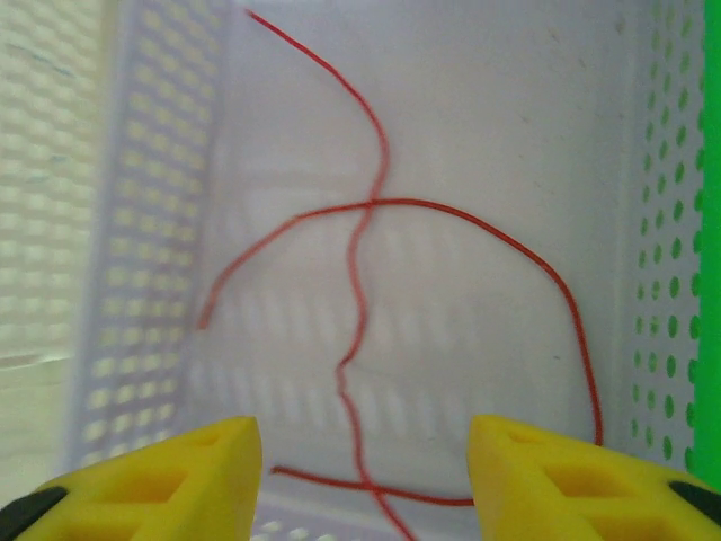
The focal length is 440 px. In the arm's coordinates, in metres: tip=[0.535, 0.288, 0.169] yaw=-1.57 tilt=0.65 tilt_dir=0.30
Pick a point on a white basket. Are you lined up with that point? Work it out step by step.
White basket: pixel (519, 112)
Spot straight below the gripper: (423, 380)
Offset right in the picture: about 0.057 m
Offset up in the picture: about 0.140 m
Picture right, in the arm's axes = (cos(yaw), sin(yaw)) = (cos(-1.57), sin(-1.57)) = (0.001, -1.000)
Picture up, in the arm's axes = (-sin(yaw), cos(yaw)) = (1.000, 0.001)
Move = offset right * picture right + offset up * picture up = 0.057 * (0.001, -1.000) + 0.140 * (1.000, 0.001) = (0.140, -0.057) m
New position = tip + move = (0.535, 0.288) + (0.140, -0.057) = (0.675, 0.231) m
Distance to move = sqrt(0.140^2 + (-0.057)^2) = 0.151 m
Lined up (within 0.02 m)? 0.151 >= 0.02, so no
